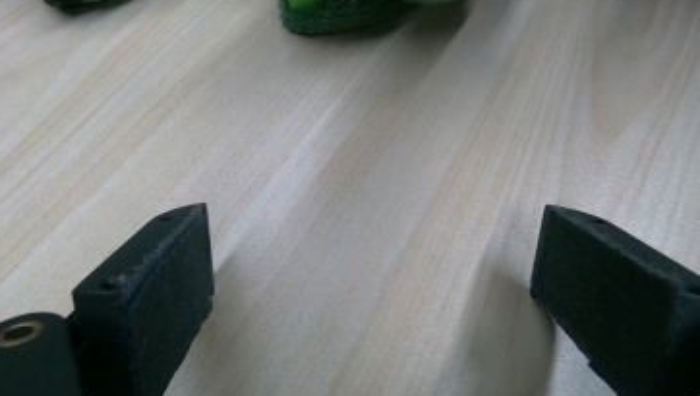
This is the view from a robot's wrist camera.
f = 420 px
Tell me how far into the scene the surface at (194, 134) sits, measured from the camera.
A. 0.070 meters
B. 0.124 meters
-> B. 0.124 meters
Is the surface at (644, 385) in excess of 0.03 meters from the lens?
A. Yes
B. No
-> A. Yes
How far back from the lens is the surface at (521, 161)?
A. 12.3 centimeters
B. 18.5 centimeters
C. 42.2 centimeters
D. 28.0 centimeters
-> A. 12.3 centimeters
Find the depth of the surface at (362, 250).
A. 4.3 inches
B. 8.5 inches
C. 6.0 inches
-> A. 4.3 inches
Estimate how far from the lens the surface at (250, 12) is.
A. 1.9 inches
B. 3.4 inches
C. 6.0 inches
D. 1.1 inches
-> C. 6.0 inches
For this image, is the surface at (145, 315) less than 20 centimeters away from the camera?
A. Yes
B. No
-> A. Yes
